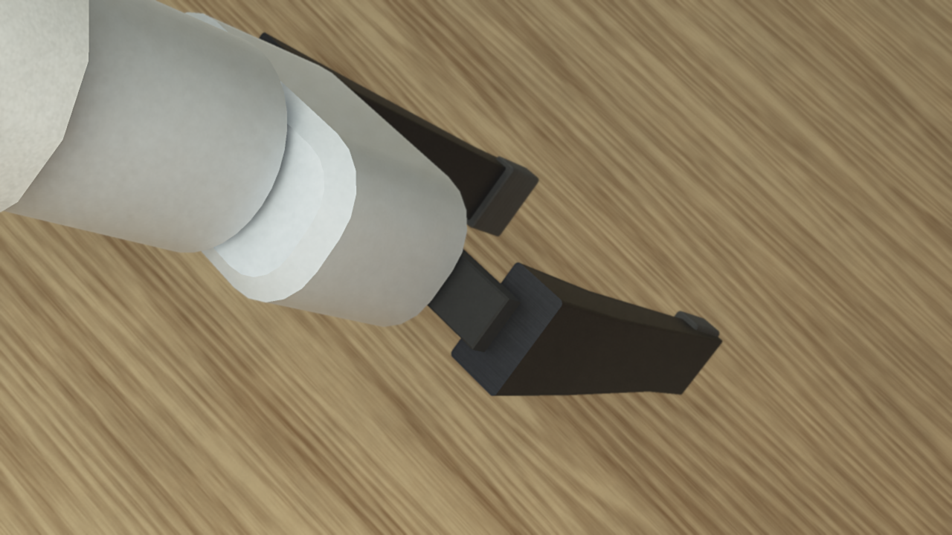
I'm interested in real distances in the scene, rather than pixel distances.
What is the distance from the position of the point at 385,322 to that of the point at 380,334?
217 mm

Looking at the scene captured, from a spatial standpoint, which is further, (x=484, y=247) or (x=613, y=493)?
(x=484, y=247)

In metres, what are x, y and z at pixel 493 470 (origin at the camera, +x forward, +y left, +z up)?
(0.499, -0.006, -0.074)

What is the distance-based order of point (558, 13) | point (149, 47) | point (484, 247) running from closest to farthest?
point (149, 47) < point (484, 247) < point (558, 13)

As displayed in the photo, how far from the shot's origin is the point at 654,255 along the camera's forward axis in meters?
0.574

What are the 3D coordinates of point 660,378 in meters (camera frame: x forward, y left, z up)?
(0.381, -0.051, -0.031)

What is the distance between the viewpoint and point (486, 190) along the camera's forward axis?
1.408 feet

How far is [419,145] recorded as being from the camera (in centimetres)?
39.7

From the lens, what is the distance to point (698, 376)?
547 millimetres

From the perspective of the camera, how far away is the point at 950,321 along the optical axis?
60.0 cm

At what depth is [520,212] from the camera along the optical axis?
1.859 feet

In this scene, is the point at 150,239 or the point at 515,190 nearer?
the point at 150,239

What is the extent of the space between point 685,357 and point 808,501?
17.2 centimetres

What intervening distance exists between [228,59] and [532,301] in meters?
0.085

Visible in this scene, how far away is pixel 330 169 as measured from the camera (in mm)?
265

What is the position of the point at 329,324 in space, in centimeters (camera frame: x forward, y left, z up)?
(51.3, 5.4, -2.1)

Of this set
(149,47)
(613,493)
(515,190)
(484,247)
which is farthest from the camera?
(484,247)

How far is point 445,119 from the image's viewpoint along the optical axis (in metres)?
0.583

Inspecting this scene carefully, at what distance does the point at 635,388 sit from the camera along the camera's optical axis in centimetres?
37.0

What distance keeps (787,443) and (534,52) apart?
0.206 meters

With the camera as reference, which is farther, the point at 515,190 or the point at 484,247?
the point at 484,247

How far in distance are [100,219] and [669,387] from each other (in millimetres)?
194

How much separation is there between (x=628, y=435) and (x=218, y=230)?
0.287 m
